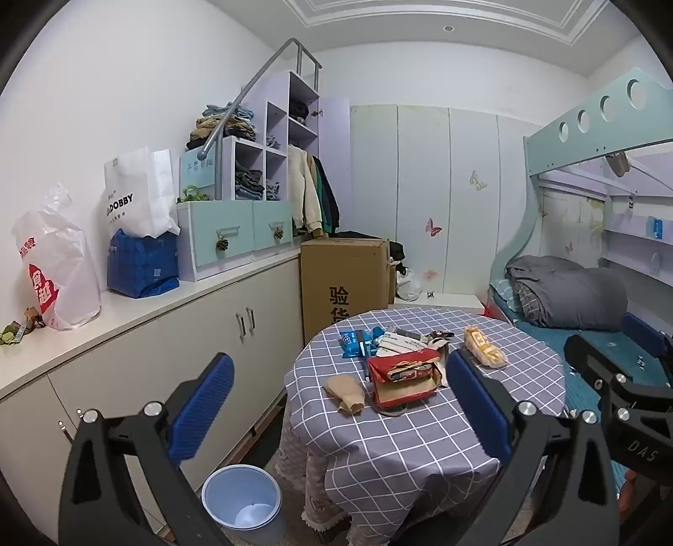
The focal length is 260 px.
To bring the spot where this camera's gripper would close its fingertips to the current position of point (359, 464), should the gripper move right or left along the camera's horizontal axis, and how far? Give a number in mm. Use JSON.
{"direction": "right", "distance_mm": 27}

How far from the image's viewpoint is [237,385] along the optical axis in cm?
93.8

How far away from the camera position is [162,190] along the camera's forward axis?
0.681m

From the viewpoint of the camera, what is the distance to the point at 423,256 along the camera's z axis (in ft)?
6.162

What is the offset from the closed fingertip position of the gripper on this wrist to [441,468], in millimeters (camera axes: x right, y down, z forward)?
(126, 194, 103)

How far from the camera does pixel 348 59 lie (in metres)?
1.612

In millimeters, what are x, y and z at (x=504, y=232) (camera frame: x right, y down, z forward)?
(1250, -370, 1643)

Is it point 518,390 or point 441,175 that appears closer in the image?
point 518,390

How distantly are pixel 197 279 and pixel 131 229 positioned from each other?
0.318 metres

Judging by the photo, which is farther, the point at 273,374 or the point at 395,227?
the point at 395,227

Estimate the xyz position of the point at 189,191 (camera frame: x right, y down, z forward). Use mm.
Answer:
(-682, -410, 996)

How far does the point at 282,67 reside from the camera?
1628 mm

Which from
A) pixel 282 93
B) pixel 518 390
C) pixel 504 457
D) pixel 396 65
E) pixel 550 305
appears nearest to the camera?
pixel 504 457

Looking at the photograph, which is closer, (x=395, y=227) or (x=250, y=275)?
(x=250, y=275)

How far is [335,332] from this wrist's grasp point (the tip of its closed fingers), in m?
0.502

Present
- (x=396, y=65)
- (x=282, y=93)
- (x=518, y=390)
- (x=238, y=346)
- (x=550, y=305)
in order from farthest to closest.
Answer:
(x=396, y=65) → (x=282, y=93) → (x=550, y=305) → (x=238, y=346) → (x=518, y=390)

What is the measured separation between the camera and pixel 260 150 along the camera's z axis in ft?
3.780

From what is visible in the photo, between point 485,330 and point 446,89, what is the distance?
6.284ft

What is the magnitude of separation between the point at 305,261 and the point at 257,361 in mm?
582

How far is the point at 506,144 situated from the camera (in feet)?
4.774

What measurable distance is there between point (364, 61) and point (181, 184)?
1771 mm

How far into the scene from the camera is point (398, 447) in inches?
10.93

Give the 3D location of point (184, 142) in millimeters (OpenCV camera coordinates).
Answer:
(-795, -715, 1015)

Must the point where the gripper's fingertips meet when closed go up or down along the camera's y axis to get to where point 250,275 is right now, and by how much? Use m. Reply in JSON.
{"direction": "up", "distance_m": 0.056}

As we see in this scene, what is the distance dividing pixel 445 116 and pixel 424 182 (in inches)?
22.89

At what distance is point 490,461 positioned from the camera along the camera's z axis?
0.225 metres

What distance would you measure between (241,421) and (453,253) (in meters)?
1.748
